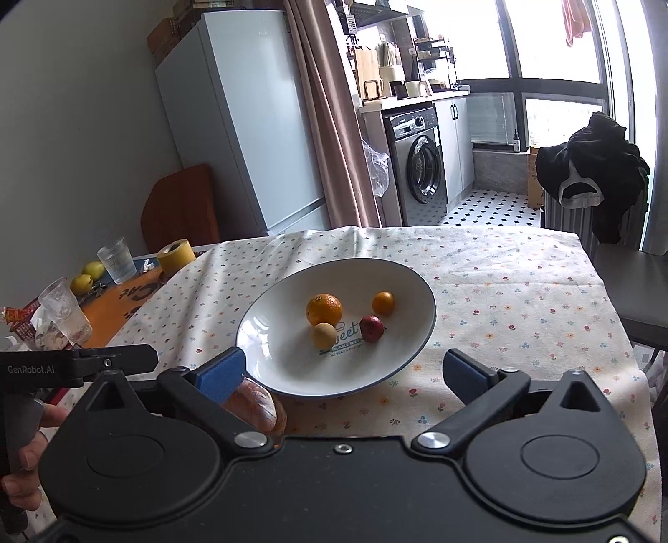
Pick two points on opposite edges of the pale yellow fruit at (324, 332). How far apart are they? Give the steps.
Physical span ≈ 3.1 cm
Edges: (324, 322), (324, 351)
Apparent span = 351 − 322 = 29 px
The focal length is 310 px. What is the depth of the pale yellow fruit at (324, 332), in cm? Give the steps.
Distance = focal length × physical span / apparent span = 310 × 3.1 / 29 = 33.1 cm
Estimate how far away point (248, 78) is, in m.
0.918
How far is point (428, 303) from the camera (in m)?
0.299
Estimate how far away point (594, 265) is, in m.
0.786
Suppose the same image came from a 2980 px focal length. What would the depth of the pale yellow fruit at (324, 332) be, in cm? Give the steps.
Distance = focal length × physical span / apparent span = 2980 × 3.1 / 29 = 318.6 cm
